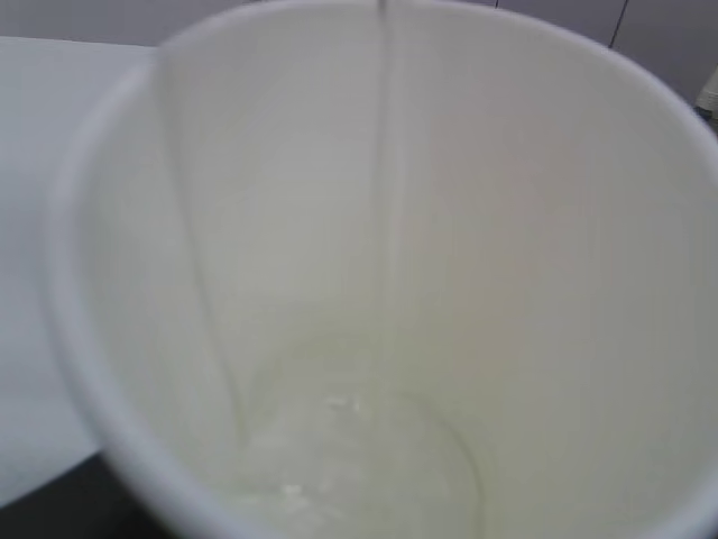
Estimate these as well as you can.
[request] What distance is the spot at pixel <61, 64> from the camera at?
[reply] ~41.1 cm.
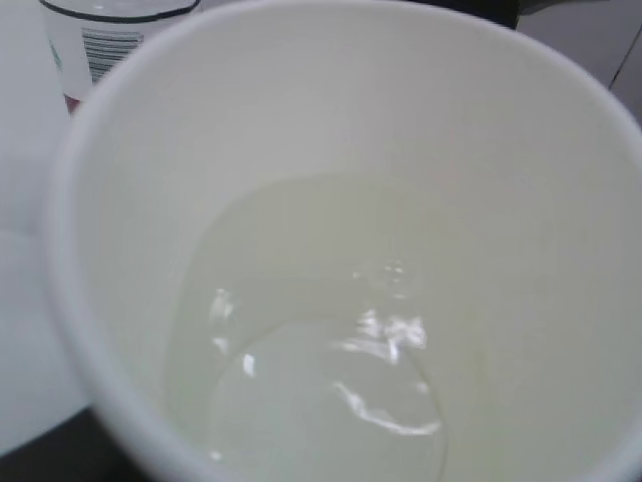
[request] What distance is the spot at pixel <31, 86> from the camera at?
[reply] ~35.6 cm.
